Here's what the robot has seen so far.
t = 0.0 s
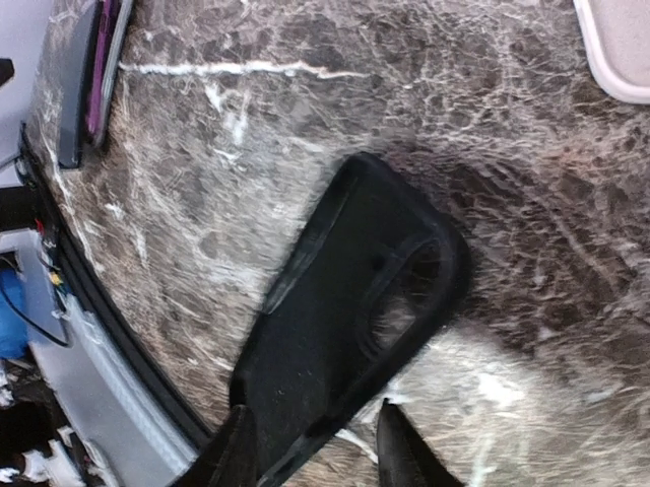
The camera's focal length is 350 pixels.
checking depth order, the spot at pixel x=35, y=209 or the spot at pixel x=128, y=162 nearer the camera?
spot at pixel x=128, y=162
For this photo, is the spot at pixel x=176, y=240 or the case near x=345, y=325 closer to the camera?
case near x=345, y=325
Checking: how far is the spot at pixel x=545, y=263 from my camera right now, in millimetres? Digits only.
102
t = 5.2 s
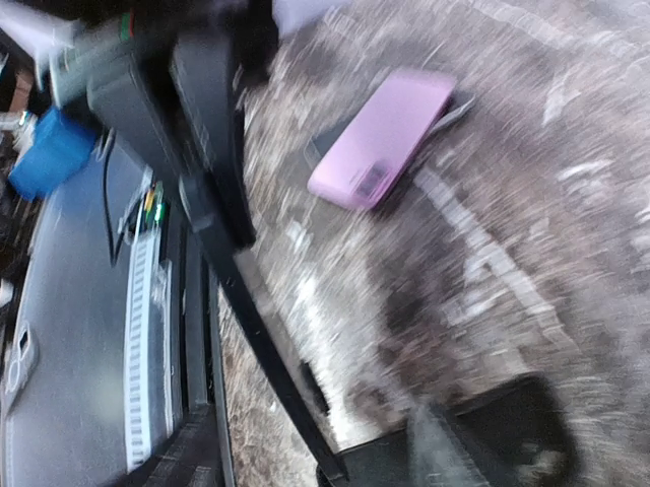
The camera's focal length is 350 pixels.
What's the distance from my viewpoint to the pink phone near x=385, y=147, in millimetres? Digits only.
273
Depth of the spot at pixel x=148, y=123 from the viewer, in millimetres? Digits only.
103
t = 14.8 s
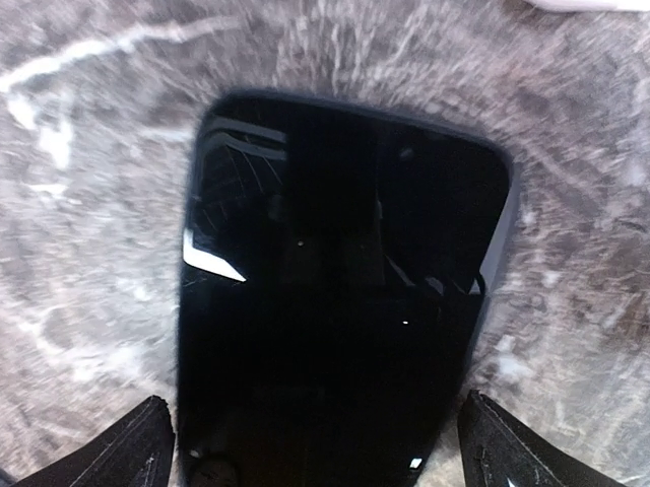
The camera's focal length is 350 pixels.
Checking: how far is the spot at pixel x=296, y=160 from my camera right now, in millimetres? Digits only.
87
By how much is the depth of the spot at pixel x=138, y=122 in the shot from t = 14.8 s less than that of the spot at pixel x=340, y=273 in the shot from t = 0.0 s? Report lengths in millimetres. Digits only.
52
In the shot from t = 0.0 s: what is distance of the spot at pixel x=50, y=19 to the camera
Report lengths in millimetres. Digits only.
334
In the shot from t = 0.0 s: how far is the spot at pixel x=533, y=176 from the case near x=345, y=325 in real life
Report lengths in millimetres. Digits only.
93
